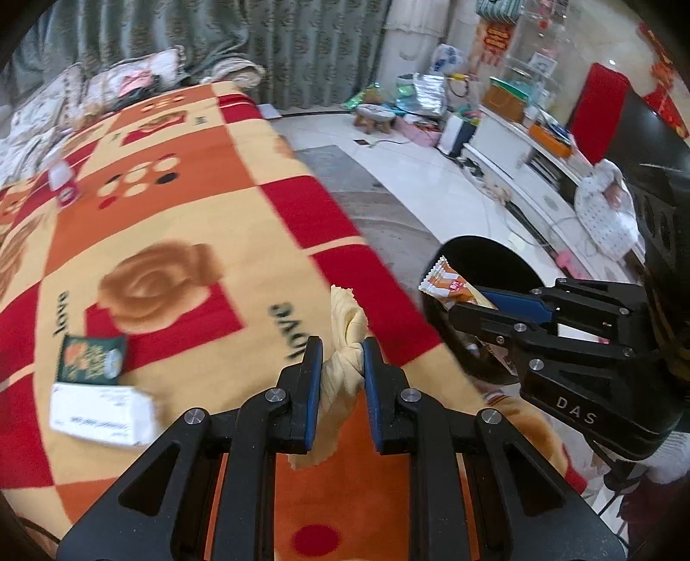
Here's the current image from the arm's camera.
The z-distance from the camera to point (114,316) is 177 millimetres.
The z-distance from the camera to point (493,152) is 1311 millimetres.
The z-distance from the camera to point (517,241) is 1148 millimetres.
